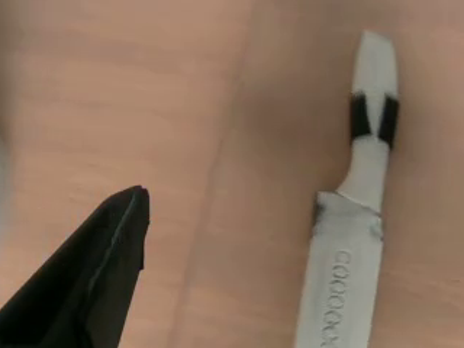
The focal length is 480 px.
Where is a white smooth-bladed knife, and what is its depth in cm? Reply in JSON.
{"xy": [344, 263], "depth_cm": 29.6}
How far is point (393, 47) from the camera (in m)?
0.355
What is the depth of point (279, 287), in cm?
30.8
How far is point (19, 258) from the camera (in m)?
0.322
